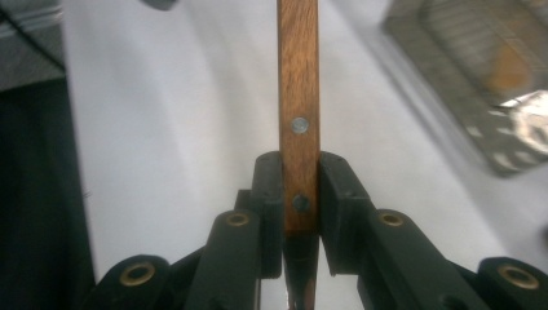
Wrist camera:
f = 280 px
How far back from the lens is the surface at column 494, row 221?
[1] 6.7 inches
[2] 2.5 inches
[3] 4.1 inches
[1] 6.7 inches
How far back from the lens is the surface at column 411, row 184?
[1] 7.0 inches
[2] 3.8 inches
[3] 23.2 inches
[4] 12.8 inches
[1] 7.0 inches
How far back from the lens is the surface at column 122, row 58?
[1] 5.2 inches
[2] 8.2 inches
[2] 8.2 inches
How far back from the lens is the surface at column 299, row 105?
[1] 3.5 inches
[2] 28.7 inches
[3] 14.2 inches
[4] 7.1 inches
[1] 3.5 inches
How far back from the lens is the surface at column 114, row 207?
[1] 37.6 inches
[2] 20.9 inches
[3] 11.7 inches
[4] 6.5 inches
[4] 6.5 inches
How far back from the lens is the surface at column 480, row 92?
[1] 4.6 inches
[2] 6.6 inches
[2] 6.6 inches
